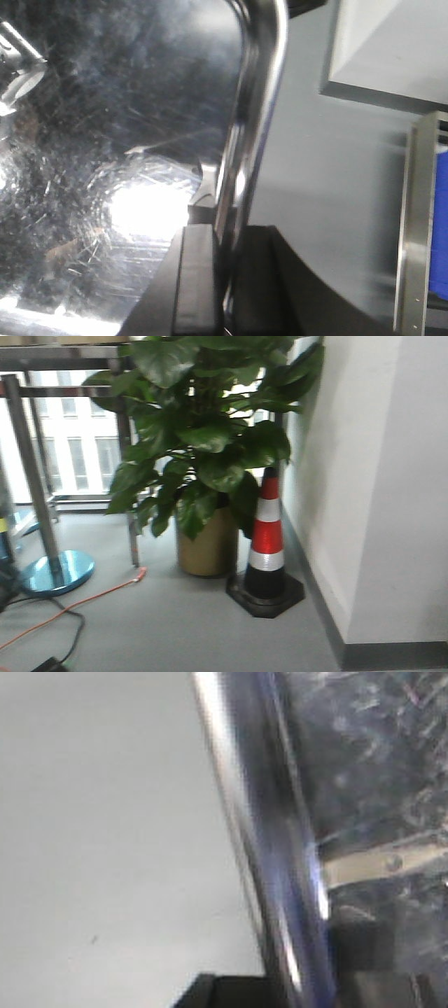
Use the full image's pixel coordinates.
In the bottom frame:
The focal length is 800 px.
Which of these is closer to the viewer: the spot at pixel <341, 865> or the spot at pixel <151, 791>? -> Between the spot at pixel <341, 865> and the spot at pixel <151, 791>, the one more in the foreground is the spot at pixel <341, 865>.
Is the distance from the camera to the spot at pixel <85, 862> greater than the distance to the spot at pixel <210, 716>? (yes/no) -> yes
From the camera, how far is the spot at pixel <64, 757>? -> The distance between the lens and the spot at pixel <64, 757> is 1.188 m.
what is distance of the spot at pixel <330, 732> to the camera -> The spot at pixel <330, 732> sits 0.144 m from the camera.
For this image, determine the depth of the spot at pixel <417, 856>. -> From the viewpoint of this photo, the spot at pixel <417, 856> is 0.149 m away.
